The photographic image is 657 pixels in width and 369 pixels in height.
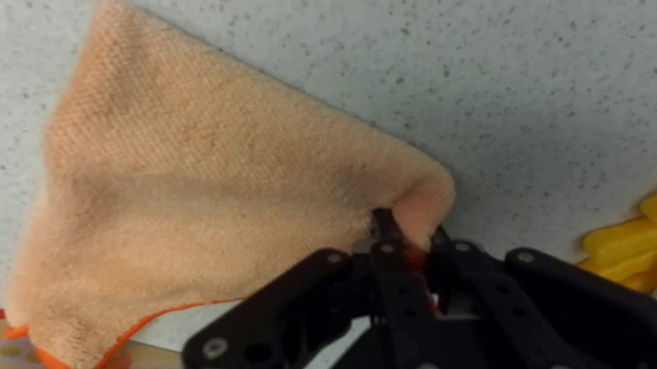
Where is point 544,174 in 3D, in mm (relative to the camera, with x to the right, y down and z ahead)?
(92, -5, 161)

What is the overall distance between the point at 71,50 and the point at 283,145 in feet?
0.261

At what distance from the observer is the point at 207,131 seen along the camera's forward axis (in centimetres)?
14.0

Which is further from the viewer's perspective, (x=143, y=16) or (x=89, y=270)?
(x=89, y=270)

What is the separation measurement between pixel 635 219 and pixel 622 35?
0.296ft

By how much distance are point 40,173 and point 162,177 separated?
0.186 ft

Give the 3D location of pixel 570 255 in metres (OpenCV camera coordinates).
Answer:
(0.119, 0.035, 0.187)

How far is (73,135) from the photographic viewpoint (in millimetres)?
135

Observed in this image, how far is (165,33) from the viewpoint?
0.127 metres

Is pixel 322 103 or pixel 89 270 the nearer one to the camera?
pixel 322 103

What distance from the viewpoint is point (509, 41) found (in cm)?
13.1

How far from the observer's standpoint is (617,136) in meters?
0.152

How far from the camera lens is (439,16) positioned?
0.127m

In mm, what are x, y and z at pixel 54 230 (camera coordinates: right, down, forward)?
(-117, 19, 160)

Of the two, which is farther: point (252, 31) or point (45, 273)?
point (45, 273)

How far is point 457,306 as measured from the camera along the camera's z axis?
115 mm

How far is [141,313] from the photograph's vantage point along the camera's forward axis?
19.0cm

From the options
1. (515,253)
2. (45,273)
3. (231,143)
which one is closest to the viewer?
(515,253)

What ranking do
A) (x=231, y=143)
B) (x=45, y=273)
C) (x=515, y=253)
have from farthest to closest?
(x=45, y=273) → (x=231, y=143) → (x=515, y=253)

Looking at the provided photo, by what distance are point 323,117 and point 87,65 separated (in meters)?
0.082

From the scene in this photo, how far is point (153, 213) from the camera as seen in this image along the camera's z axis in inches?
6.38

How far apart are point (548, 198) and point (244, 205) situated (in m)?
0.134

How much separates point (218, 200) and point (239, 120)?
0.037 meters
